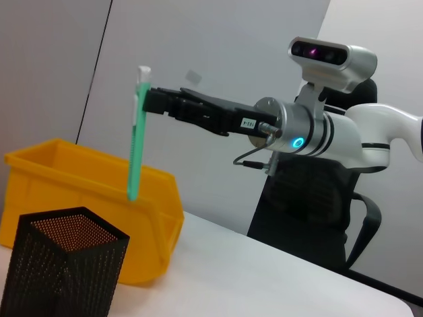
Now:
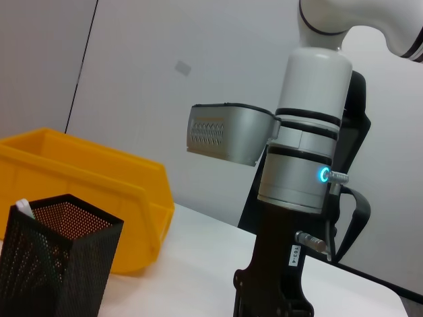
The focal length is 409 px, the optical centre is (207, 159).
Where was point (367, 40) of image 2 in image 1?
[379, 46]
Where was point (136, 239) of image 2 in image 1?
[146, 250]
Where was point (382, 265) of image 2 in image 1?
[396, 273]
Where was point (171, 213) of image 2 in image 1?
[181, 223]
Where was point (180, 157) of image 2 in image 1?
[190, 166]
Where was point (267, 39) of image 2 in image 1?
[277, 49]
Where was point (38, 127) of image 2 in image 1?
[51, 137]
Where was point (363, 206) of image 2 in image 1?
[373, 212]
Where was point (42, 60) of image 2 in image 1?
[55, 72]
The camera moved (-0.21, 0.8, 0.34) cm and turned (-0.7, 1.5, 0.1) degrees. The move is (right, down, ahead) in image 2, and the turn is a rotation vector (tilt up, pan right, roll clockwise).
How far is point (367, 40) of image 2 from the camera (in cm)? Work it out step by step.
In image 1: (379, 46)
Lens distortion: small
Without the rotation = (379, 46) rotated by (0.7, -1.5, -0.1) degrees = (367, 42)
Disparity in y = 42 - 40 = 2 px, too small to triangulate
Depth ≈ 232.1 cm
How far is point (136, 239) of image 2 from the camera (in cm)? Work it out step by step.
In image 1: (146, 250)
Lens distortion: small
Without the rotation = (146, 250) rotated by (0.7, -1.5, -0.1) degrees = (135, 245)
Disparity in y = 245 - 239 = 6 px, too small to triangulate
Depth ≈ 48.4 cm
